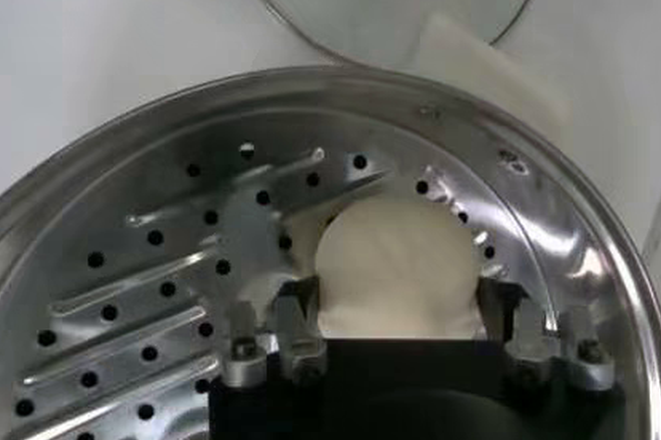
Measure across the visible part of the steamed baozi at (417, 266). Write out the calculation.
Actual size ≈ 7.4 cm
Endpoints: (315, 266), (481, 266)
Size in pixels = 481 - 315 = 166 px
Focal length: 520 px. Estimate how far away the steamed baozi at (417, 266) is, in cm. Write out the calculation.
Depth = focal length * actual size / size in pixels = 520 * 7.4 / 166 = 23.2 cm
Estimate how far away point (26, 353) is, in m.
0.203
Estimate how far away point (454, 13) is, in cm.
42.9
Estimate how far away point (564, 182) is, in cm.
23.2
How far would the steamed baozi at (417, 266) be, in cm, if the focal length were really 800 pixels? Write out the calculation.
Depth = focal length * actual size / size in pixels = 800 * 7.4 / 166 = 35.7 cm
